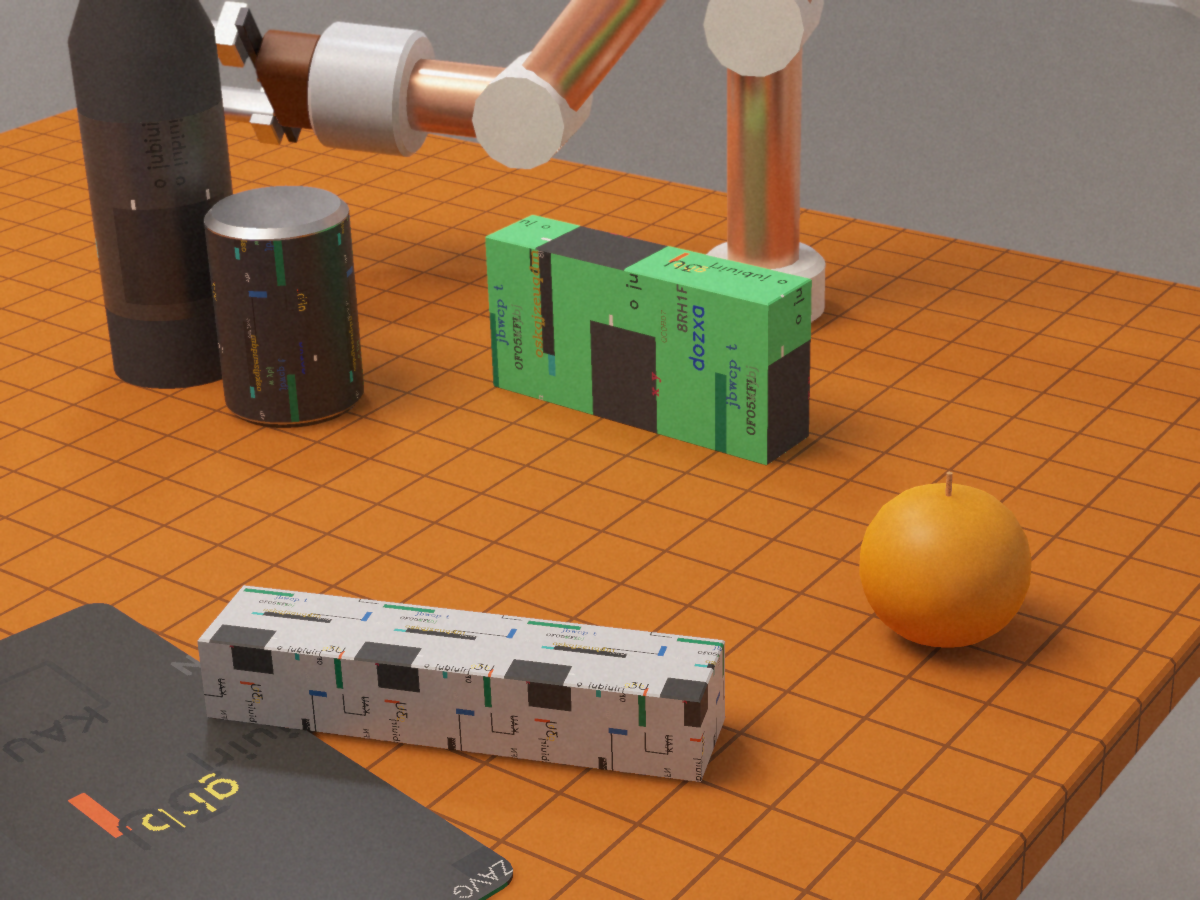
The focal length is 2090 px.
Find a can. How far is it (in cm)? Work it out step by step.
Location: (285, 305)
Edges: (273, 186), (300, 426)
Size in the image = sqrt((300 - 273)^2 + (426 - 186)^2) = 242 px
Real size ≈ 12.7 cm
Distance = focal length * real size / size in the image = 2090 * 12.7 / 242 = 109.7 cm
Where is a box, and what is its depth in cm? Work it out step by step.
Location: (467, 681)
Edges: (199, 652), (724, 712)
Size in the image = sqrt((724 - 199)^2 + (712 - 652)^2) = 528 px
Real size ≈ 20.9 cm
Distance = focal length * real size / size in the image = 2090 * 20.9 / 528 = 82.7 cm
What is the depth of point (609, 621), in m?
0.91
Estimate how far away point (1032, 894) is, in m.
2.03
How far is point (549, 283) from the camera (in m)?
1.08
